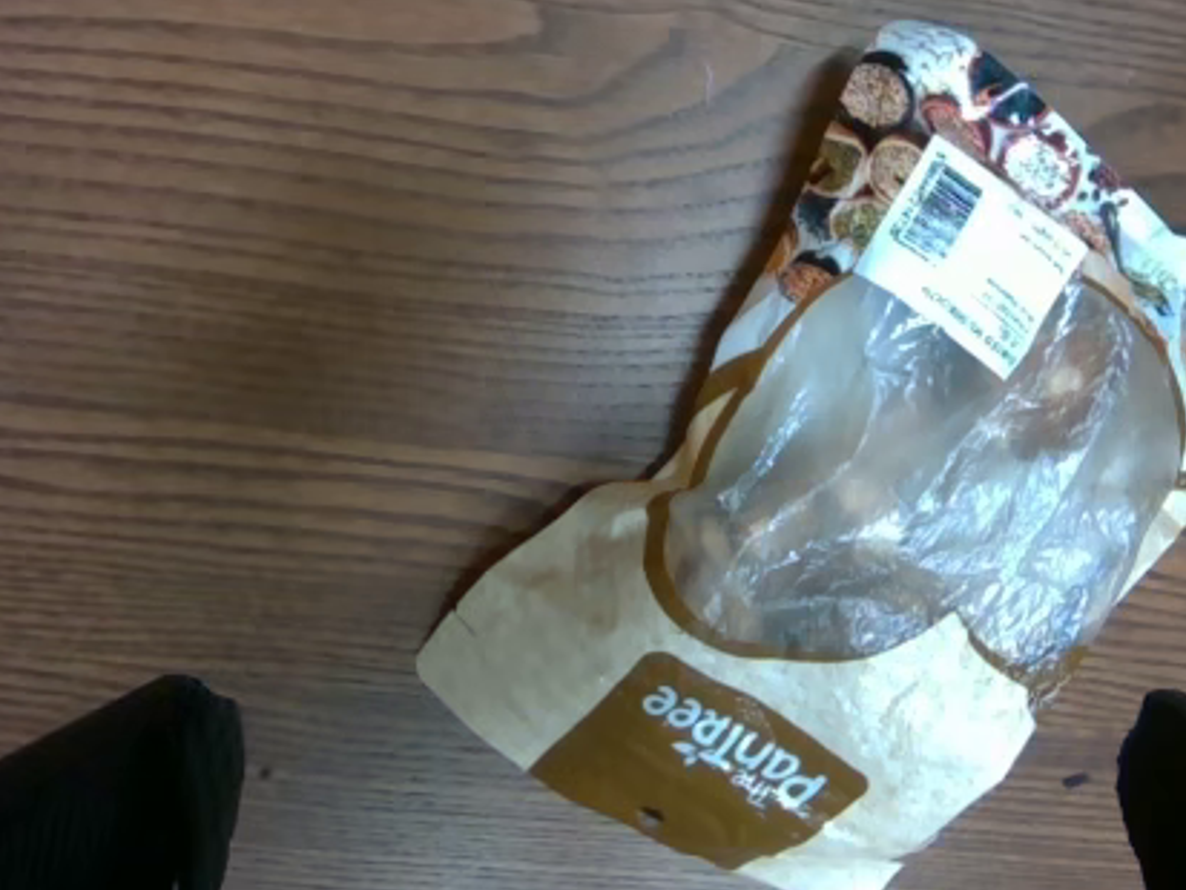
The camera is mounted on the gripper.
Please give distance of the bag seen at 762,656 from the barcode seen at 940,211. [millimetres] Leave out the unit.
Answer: 113
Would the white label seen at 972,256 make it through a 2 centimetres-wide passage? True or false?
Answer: false
